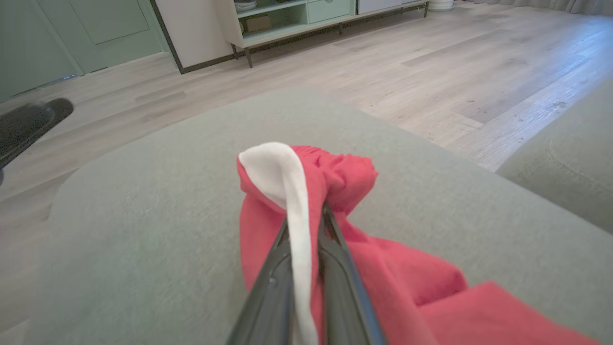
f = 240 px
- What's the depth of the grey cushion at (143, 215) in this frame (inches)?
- It's 10.2 inches away.
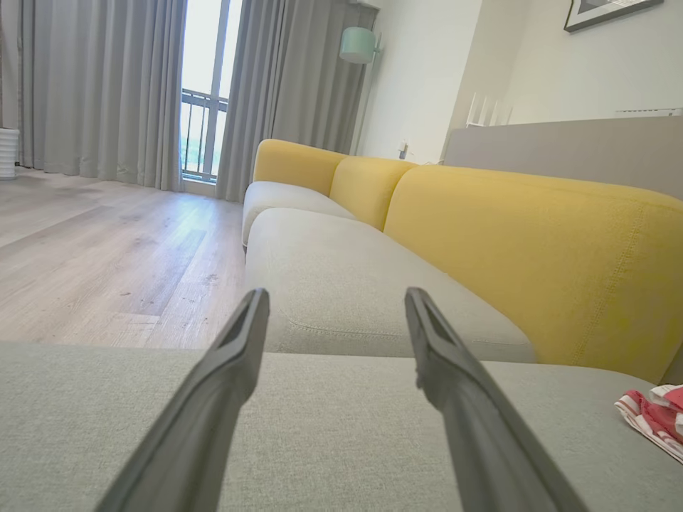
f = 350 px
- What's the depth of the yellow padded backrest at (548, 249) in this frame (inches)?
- It's 30.9 inches away.
